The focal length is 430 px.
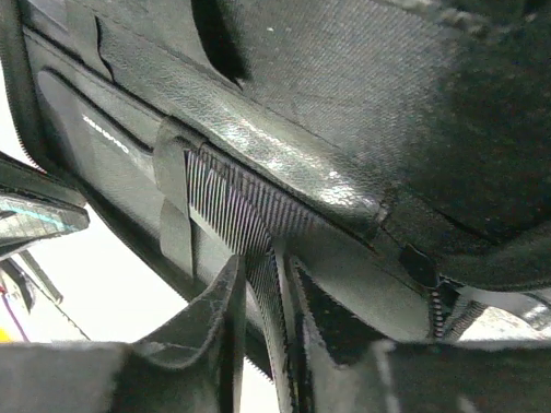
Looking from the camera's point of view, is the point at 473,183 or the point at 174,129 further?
the point at 174,129

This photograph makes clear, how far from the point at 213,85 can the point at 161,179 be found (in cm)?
6.0

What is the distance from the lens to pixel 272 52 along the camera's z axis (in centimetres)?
8.9

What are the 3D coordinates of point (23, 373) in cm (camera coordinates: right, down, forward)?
(-2.0, 1.3, 3.3)

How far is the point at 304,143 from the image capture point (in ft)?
0.364

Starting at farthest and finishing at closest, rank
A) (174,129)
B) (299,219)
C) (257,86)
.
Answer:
(174,129) > (299,219) > (257,86)

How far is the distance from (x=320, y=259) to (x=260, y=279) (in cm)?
2.9

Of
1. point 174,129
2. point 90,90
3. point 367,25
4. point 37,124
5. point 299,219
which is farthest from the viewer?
point 37,124

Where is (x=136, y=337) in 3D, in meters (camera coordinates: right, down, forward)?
(-0.106, 0.099, 0.324)

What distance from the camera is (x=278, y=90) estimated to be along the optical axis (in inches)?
3.91

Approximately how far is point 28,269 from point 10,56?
0.291 m

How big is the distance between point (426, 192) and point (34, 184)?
0.644 feet

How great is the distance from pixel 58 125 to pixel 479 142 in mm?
199

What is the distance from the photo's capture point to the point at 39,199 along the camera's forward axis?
20.6 cm

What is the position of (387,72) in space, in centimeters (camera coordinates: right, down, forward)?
(1.9, -2.3, 7.4)

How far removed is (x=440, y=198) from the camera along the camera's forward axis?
0.091 m

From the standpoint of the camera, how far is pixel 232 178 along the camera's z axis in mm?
140

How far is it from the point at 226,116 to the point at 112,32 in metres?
0.054

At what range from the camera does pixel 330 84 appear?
0.086 m

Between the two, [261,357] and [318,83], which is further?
[261,357]

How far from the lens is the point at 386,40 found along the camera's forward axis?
0.227 ft

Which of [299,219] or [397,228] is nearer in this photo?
[397,228]

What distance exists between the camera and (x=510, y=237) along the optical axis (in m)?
0.085
